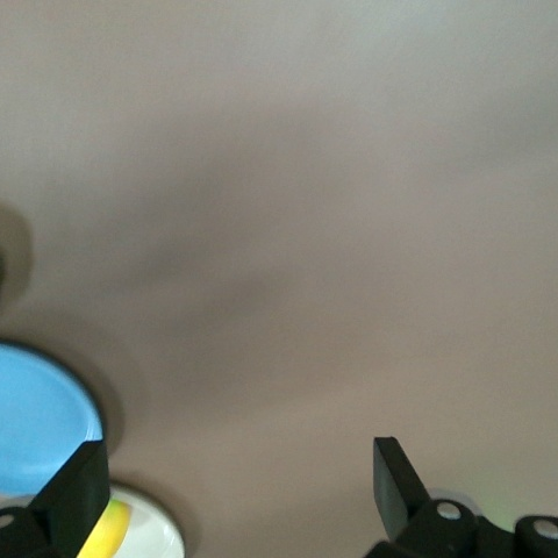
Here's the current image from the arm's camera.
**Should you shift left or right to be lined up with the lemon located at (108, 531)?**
left

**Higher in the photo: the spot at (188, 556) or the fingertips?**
the fingertips

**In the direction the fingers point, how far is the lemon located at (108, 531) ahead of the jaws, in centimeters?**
about 30.1 cm

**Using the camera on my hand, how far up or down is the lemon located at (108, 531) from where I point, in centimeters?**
25.2 cm down

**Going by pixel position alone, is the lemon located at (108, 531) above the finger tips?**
no

